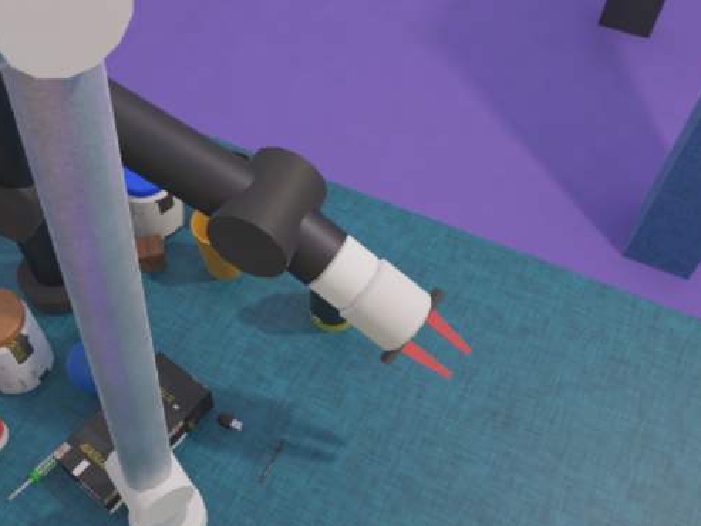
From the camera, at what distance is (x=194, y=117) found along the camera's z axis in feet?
8.10

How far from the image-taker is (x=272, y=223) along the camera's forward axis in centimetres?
67.1

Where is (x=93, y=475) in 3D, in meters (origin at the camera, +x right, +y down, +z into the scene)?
(-0.277, 0.229, 0.812)

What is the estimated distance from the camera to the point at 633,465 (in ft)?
2.94

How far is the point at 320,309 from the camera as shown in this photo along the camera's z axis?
94.5cm

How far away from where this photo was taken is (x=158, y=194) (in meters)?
0.98

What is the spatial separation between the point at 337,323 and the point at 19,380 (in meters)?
0.39

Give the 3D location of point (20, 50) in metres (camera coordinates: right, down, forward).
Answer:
(-0.130, -0.084, 0.302)

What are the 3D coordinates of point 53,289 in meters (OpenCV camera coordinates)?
(-0.376, 0.033, 0.957)

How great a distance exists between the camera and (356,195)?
3.647 ft

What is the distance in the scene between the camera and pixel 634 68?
265.7 cm

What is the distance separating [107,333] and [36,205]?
1.322 feet

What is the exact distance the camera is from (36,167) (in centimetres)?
37.9

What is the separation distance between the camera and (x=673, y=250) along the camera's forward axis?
2111 mm
